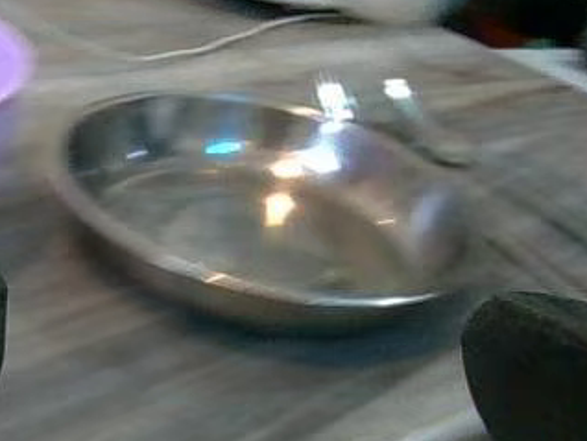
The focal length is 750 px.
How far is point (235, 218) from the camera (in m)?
0.305
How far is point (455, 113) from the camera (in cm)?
49.4
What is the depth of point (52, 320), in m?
0.237
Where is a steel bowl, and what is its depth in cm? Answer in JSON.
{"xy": [274, 218], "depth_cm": 31.0}
